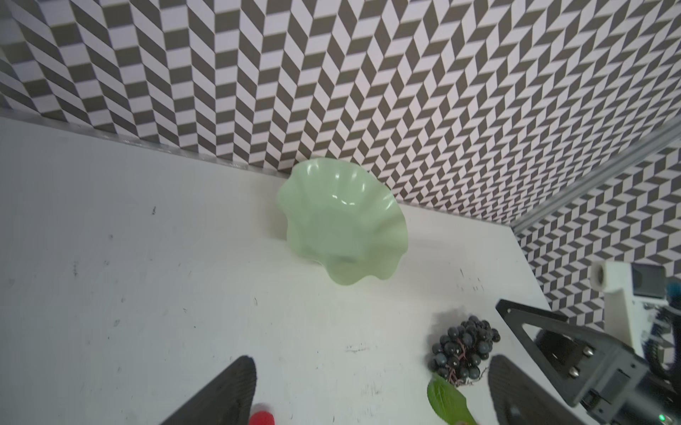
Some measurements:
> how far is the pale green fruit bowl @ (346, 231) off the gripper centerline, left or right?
1.8 centimetres left
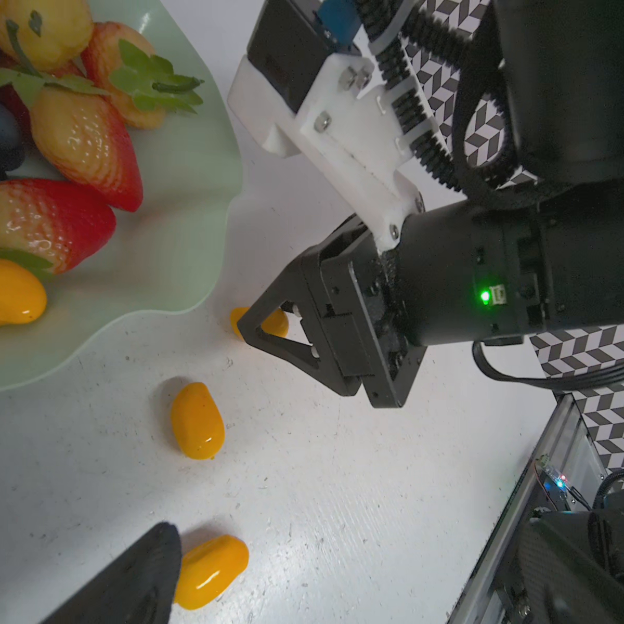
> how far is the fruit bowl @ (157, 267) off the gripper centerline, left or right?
8.3 centimetres left
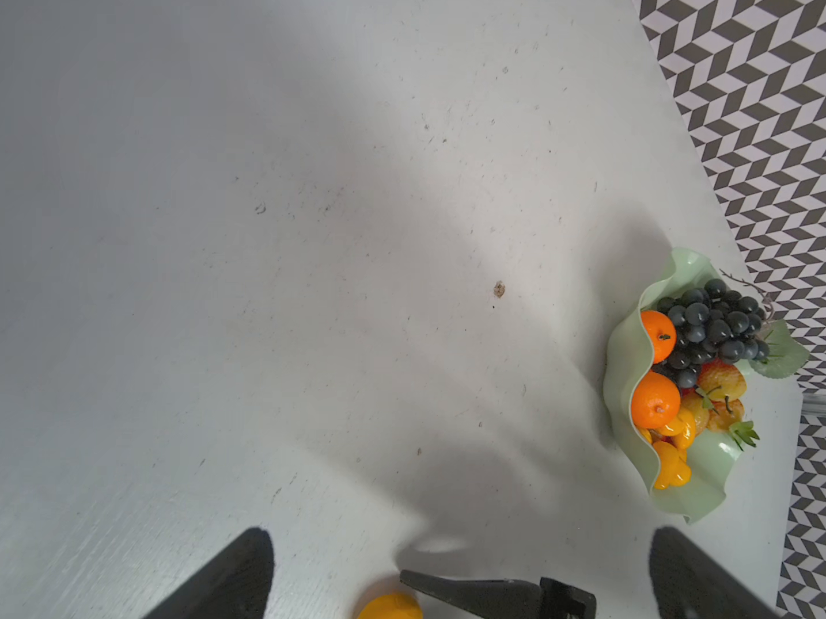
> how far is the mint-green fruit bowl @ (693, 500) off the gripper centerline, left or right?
23.2 centimetres right
